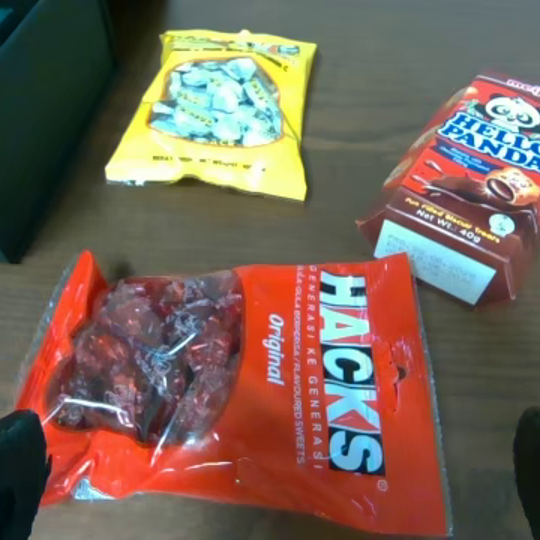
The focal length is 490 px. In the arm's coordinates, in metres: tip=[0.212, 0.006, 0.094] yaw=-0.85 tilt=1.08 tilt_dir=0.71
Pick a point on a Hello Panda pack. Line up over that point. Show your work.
Hello Panda pack: at (476, 180)
Where the gripper would land: (267, 535)
Offset right in the image ~ 0.097 m
Offset up in the image ~ 0.147 m
Image right, in the arm's axes = (cos(yaw), sin(yaw)) = (cos(-0.85), sin(-0.85)) = (0.660, -0.751)
Image up, in the arm's axes = (-sin(yaw), cos(yaw)) = (0.751, 0.660)
Move = offset right * image right + offset up * image up = 0.097 * (0.660, -0.751) + 0.147 * (0.751, 0.660) = (0.174, 0.024) m
New position = tip + move = (0.212, 0.006) + (0.174, 0.024) = (0.386, 0.030) m
Distance to move = sqrt(0.174**2 + 0.024**2) = 0.176 m
Lined up to begin with (within 0.02 m)? 0.176 >= 0.02, so no
